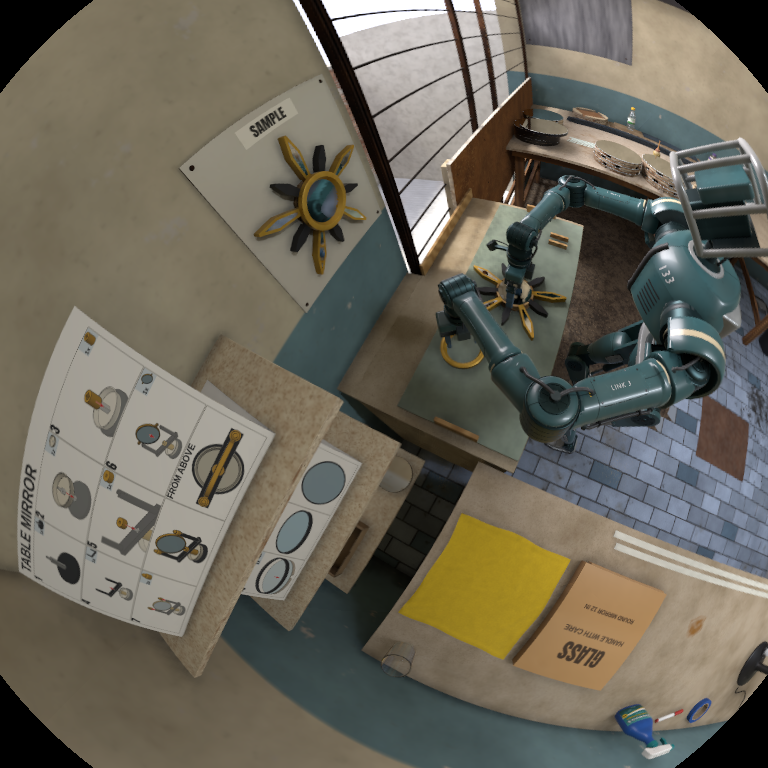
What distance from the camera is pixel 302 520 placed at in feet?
1.840

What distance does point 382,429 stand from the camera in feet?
4.348

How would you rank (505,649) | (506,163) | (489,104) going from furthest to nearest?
(489,104) > (506,163) > (505,649)

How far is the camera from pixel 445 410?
73.8 cm

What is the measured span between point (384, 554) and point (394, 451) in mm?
1140

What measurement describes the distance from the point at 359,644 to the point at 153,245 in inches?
41.88

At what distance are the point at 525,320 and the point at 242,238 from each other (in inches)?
28.51

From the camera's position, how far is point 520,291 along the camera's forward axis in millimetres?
773

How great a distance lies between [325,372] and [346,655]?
0.818 metres

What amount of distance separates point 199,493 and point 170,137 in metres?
0.496

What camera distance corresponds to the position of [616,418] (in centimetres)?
35.5

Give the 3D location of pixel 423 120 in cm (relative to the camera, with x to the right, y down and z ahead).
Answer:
(95.4, -636.4, 492.2)

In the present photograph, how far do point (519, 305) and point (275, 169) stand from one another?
71.1 cm

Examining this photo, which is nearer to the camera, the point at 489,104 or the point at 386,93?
the point at 489,104

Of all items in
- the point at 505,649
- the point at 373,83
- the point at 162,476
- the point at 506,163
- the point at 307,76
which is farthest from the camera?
the point at 373,83

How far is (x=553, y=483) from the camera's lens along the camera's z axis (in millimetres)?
1318

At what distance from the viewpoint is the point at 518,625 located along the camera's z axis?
0.509m

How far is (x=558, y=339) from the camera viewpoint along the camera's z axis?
27.96 inches

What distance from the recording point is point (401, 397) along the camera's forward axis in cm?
78.5

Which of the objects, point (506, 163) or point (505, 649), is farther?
point (506, 163)

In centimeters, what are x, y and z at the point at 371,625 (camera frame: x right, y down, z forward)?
(-4.3, 82.5, 75.1)

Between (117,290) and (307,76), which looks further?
(307,76)

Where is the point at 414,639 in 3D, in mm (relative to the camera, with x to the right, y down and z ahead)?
(83, 694, 570)
